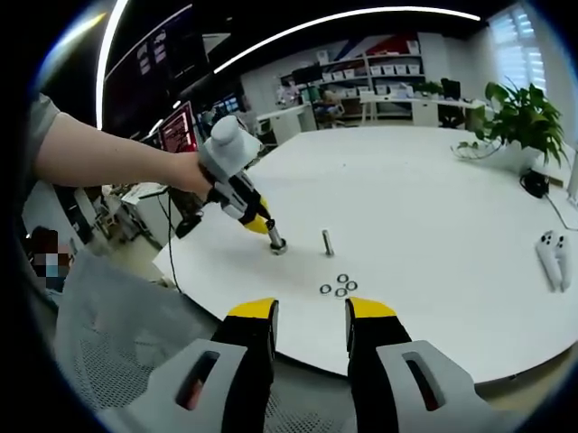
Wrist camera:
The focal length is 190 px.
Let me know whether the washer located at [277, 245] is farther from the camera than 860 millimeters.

no

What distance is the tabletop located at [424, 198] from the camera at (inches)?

15.8 inches

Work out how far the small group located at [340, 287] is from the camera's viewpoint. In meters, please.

0.291 meters

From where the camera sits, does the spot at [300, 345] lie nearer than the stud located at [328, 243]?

yes

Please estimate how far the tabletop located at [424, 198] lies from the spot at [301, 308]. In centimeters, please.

37.7 centimeters

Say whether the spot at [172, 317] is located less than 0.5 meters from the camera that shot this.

yes

